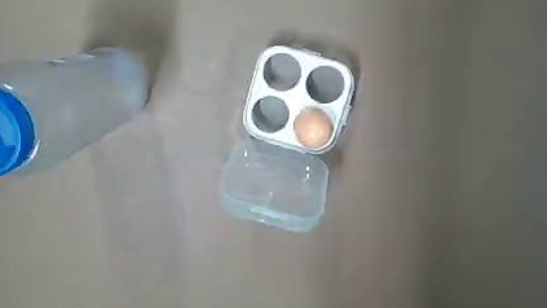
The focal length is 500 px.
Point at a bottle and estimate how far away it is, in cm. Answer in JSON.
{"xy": [21, 117], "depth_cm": 34.4}
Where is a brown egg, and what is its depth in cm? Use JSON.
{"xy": [313, 127], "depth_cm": 51.4}
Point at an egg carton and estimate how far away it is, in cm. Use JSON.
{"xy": [294, 79], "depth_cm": 53.5}
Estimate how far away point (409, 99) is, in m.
0.551
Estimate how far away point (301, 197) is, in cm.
49.6
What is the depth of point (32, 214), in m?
0.622
